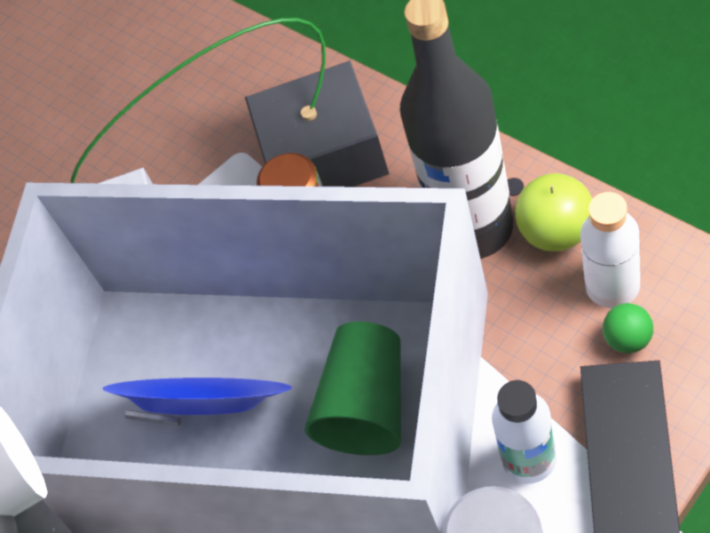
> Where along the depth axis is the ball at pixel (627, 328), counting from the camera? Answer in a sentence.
The depth is 1128 mm.
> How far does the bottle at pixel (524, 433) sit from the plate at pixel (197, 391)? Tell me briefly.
About 310 mm apart.
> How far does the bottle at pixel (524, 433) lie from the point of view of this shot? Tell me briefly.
Approximately 1041 mm.
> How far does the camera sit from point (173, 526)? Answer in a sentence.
It's roughly 1085 mm from the lens.
